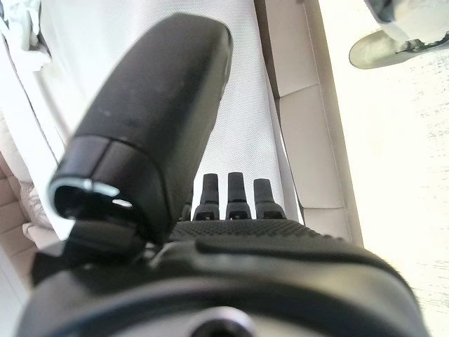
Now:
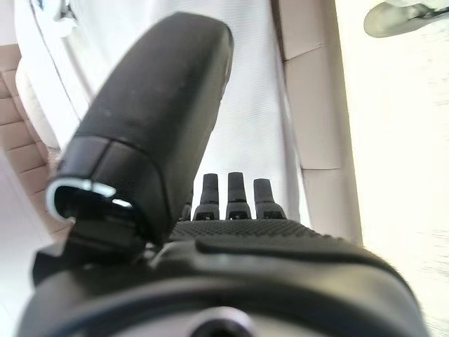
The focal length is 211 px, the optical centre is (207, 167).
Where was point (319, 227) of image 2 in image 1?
hidden
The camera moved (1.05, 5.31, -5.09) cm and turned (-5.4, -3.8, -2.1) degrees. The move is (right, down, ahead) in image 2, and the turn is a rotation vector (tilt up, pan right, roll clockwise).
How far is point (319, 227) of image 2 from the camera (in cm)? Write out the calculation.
In image 1: hidden, so can't triangulate
Depth by eye ≈ 59.4 cm
